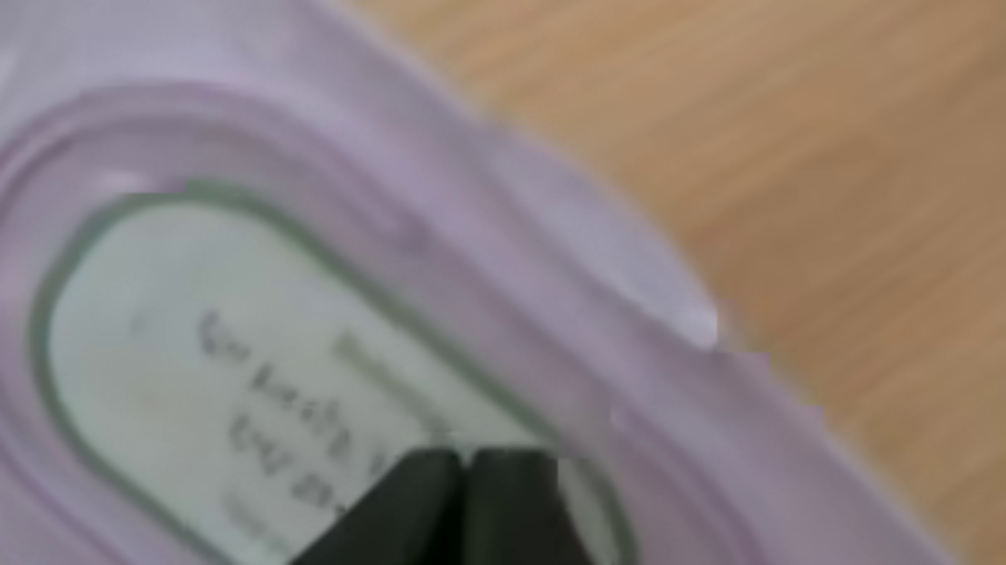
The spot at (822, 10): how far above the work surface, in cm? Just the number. 0.0
